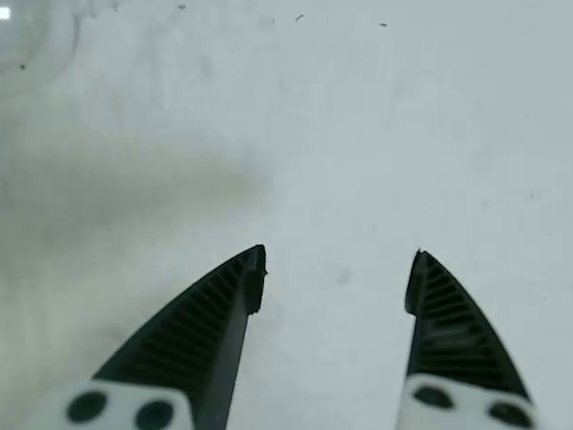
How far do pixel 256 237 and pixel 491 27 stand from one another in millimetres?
151

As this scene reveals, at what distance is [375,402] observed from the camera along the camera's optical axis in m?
0.207

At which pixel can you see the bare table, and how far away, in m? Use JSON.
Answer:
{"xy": [380, 135], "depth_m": 0.185}

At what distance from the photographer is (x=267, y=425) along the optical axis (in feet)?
0.613

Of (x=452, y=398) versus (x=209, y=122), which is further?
(x=209, y=122)

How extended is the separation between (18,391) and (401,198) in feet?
0.558

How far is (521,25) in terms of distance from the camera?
0.671ft

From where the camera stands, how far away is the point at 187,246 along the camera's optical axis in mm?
163

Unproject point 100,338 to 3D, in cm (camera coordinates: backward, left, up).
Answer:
(-15.7, 6.9, -4.6)

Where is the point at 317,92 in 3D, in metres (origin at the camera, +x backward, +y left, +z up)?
(-0.175, -0.013, 0.051)

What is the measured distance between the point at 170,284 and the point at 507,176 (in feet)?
0.574

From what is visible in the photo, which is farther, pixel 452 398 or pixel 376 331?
pixel 376 331

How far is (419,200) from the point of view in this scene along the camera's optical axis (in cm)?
19.8

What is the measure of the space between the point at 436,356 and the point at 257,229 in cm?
9.9

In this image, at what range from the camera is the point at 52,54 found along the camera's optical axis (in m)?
0.140

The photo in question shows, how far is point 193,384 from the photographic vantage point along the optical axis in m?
0.085

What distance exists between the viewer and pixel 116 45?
147 mm
